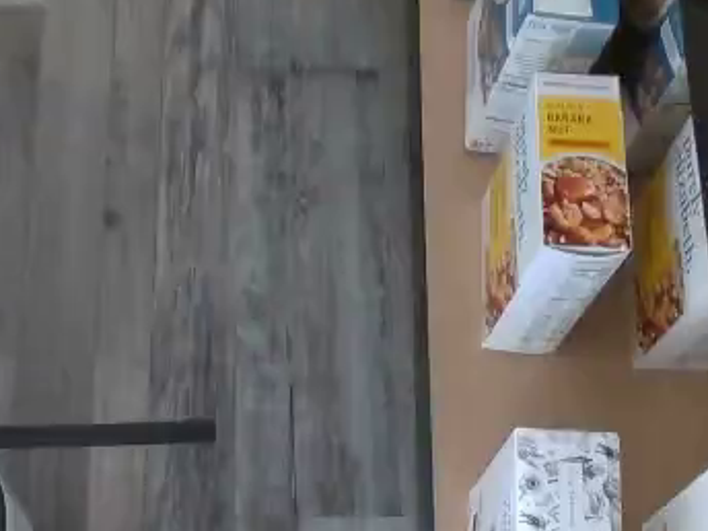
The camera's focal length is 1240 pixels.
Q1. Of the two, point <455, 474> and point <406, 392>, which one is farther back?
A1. Point <406, 392>, it's more distant.

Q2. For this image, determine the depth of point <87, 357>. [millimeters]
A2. Looks like 1010 mm.

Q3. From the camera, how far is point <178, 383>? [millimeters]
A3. 1006 mm or so.

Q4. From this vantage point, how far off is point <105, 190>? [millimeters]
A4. I'd say 1063 mm.

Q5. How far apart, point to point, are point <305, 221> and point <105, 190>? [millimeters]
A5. Roughly 174 mm in a straight line.

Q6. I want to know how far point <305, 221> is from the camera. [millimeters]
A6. 1062 mm, roughly.

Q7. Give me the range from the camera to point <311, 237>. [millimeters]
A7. Looks like 1057 mm.

